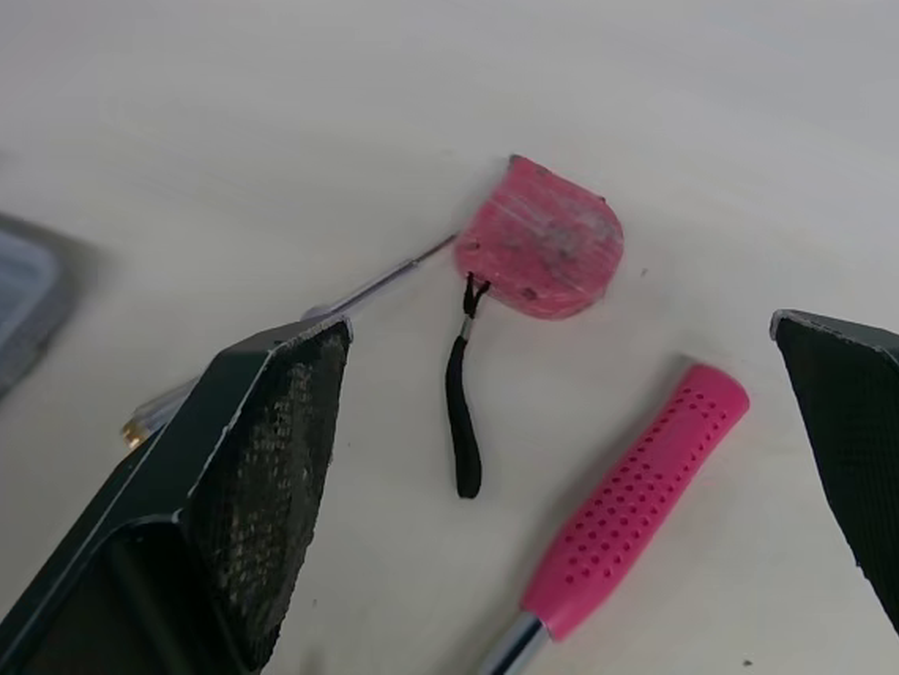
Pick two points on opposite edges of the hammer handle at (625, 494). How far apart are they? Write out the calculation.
Actual size ≈ 2.0 cm
Edge pixels: (605, 478), (661, 523)
Size in pixels = sqrt((661 - 605)^2 + (523 - 478)^2) = 72 px
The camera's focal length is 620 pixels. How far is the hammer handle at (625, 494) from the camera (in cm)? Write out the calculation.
Distance = focal length * actual size / size in pixels = 620 * 2.0 / 72 = 17.2 cm
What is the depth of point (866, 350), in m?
0.076
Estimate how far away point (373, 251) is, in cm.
23.1
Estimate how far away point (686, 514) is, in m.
0.187
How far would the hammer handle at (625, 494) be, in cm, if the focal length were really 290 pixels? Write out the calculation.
Distance = focal length * actual size / size in pixels = 290 * 2.0 / 72 = 8.1 cm
